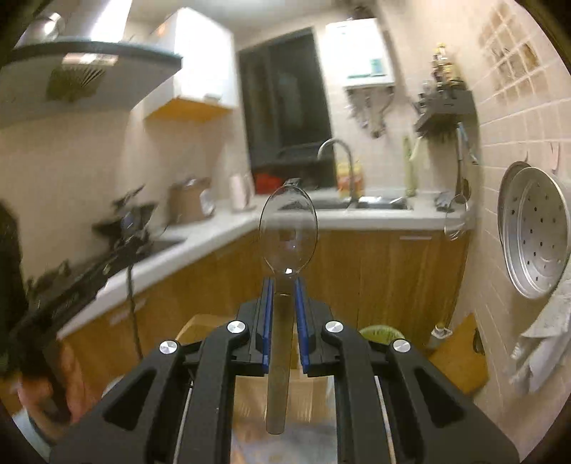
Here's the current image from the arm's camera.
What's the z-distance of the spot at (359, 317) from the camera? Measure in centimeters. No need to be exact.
104 cm.

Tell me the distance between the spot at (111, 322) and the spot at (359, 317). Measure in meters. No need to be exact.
1.09 m.

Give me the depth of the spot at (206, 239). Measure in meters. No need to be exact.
0.83 m.

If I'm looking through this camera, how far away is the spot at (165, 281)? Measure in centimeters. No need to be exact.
65 cm.

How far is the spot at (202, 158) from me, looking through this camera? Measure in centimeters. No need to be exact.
149 cm.

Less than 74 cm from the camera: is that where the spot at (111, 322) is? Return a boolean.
True

